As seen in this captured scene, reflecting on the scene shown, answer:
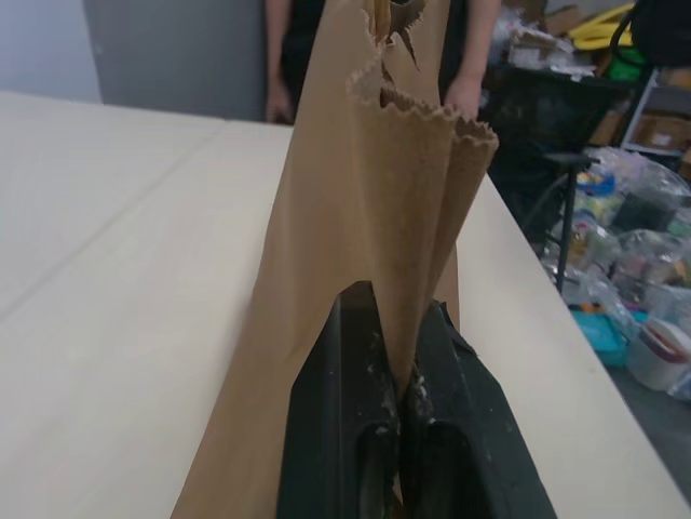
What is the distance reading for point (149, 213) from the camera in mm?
408

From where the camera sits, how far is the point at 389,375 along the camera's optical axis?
0.063 m

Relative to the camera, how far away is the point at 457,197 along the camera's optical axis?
0.191ft

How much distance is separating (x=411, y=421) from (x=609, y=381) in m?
0.272

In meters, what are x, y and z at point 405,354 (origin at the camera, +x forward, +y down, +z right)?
(0.065, 0.014, 0.009)

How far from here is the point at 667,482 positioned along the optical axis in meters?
0.218

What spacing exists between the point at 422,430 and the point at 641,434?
0.253m

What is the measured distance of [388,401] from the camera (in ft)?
0.191

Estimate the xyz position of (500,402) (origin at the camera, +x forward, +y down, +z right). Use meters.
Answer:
(0.061, 0.020, 0.022)

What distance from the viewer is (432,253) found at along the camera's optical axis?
2.41 inches

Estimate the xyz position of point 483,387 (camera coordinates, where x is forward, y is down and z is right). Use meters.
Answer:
(0.062, 0.018, 0.020)

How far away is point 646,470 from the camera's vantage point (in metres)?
0.222

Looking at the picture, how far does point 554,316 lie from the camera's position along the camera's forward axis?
32.9cm

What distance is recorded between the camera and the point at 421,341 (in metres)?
0.065
